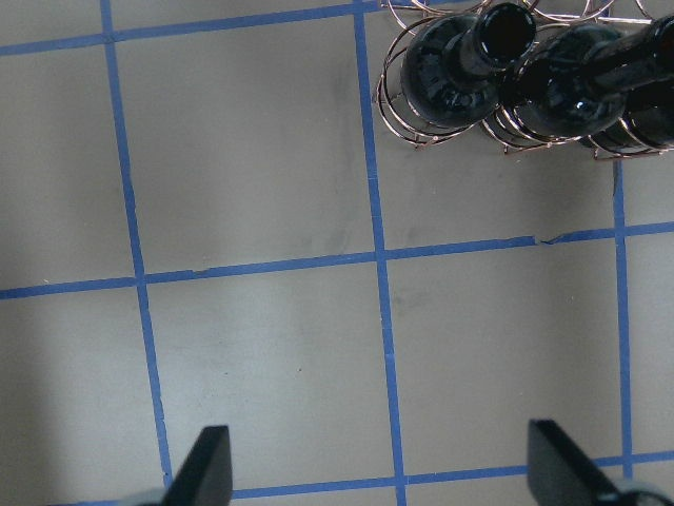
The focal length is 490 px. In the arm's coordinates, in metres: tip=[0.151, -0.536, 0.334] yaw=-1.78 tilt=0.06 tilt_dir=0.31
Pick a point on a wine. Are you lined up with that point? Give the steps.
Wine: pixel (457, 58)
Where the gripper would land: (361, 296)
Error right in the picture: about 0.054 m
Error up in the picture: about 0.165 m
Picture right, in the arm's axes = (cos(yaw), sin(yaw)) = (cos(-1.78), sin(-1.78)) = (-0.208, -0.978)
Picture up, in the arm's axes = (-sin(yaw), cos(yaw)) = (0.978, -0.208)
Move = error right * picture right + error up * picture up = 0.054 * (-0.208, -0.978) + 0.165 * (0.978, -0.208) = (0.150, -0.087) m
Goal = tip + move = (0.151, -0.536) + (0.150, -0.087) = (0.301, -0.623) m
Length of the move = sqrt(0.150^2 + (-0.087)^2) = 0.173 m
Lined up (within 0.02 m)? 0.173 >= 0.02, so no
